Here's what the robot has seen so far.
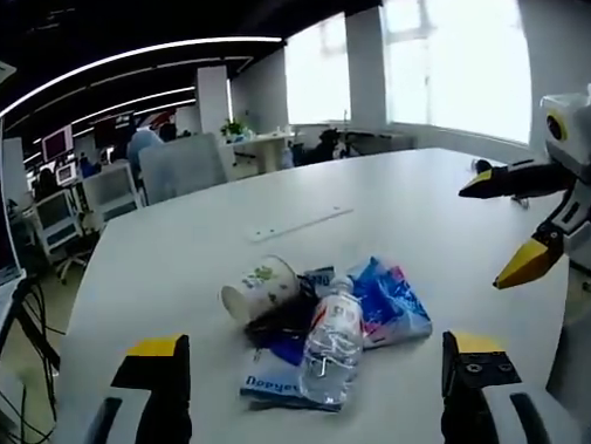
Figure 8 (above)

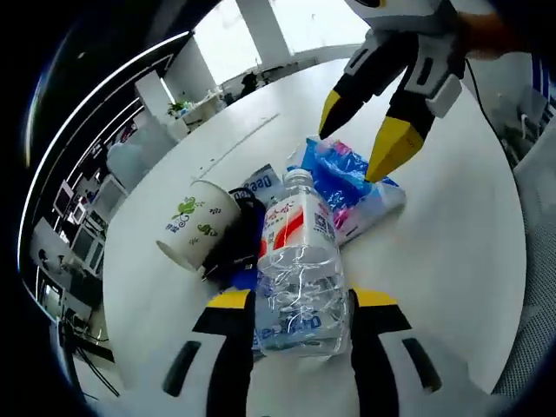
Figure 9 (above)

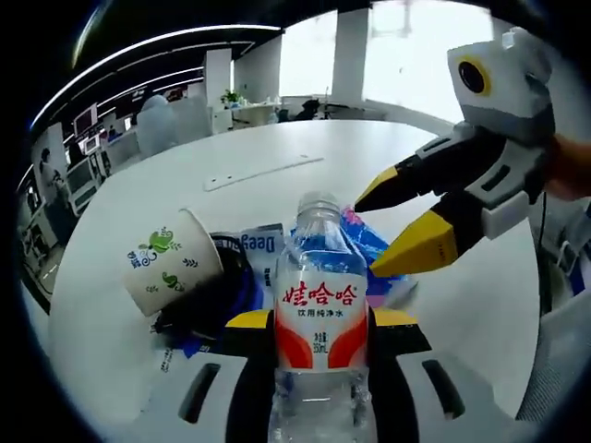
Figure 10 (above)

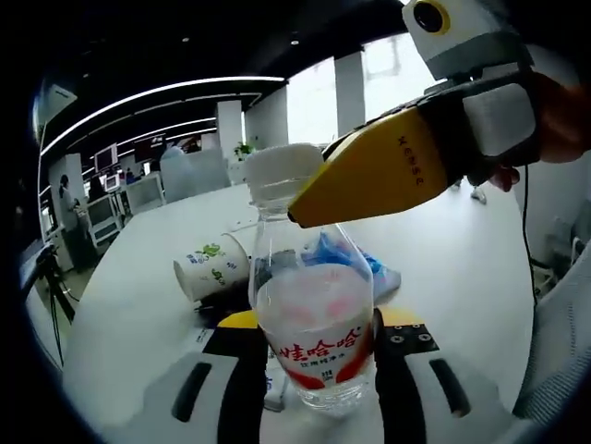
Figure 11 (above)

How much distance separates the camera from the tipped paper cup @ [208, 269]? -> It's roughly 186 millimetres from the lens.
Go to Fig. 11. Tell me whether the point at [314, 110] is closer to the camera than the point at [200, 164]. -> nope
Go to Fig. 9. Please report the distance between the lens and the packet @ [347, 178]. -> Around 168 millimetres.
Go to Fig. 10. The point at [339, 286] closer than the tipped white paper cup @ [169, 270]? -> yep
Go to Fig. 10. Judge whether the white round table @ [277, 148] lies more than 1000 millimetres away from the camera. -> nope
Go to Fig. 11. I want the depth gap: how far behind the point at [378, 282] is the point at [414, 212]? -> Close to 276 millimetres.
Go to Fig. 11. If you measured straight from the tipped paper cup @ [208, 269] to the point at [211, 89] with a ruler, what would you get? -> 5376 millimetres or so.
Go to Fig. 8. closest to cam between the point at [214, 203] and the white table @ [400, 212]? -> The white table @ [400, 212], by the look of it.
